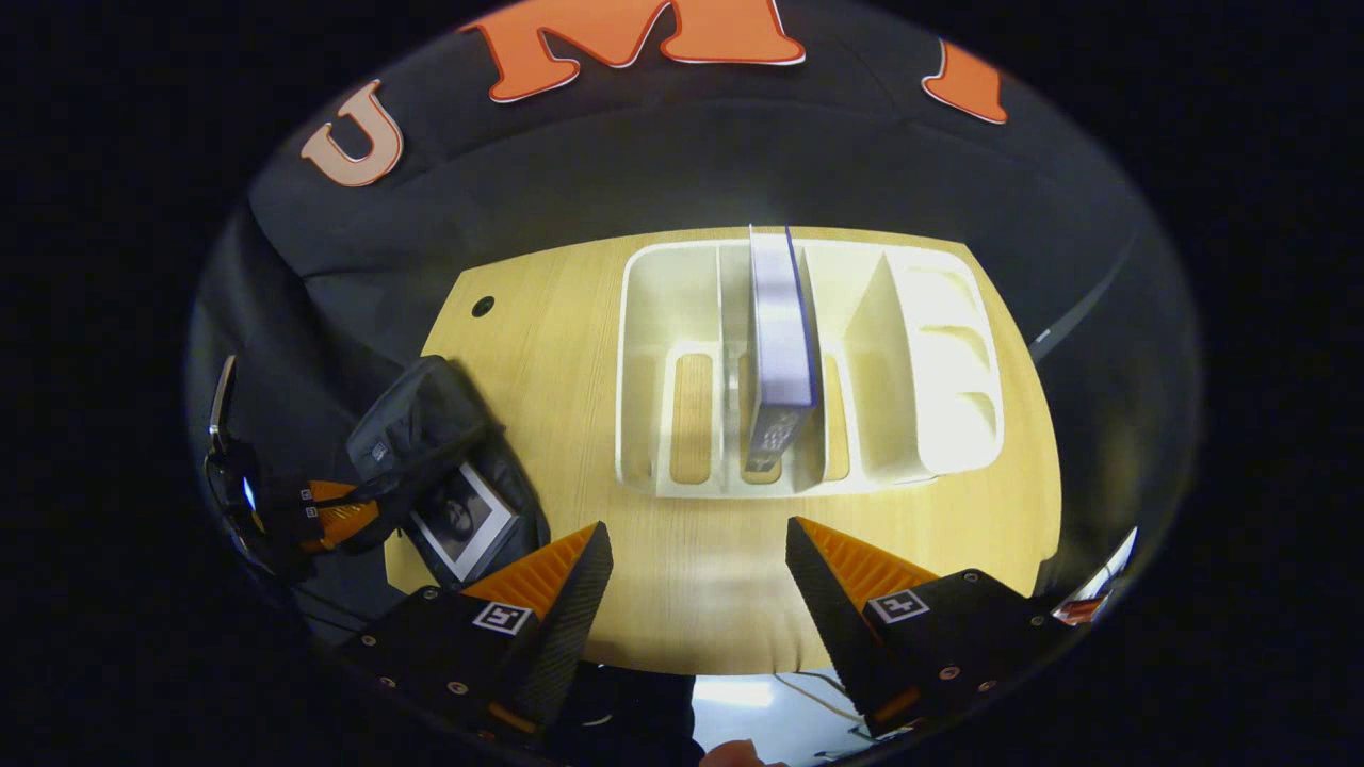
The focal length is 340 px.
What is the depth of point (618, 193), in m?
0.43
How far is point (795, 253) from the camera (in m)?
0.27
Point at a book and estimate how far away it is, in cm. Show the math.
Position in the image: (779, 337)
Opposite edges: (752, 348), (811, 349)
Apparent size = sqrt((811 - 752)^2 + (349 - 348)^2) = 59 px
Actual size ≈ 3.1 cm
Depth = focal length * actual size / apparent size = 340 * 3.1 / 59 = 17.9 cm
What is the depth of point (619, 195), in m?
0.44
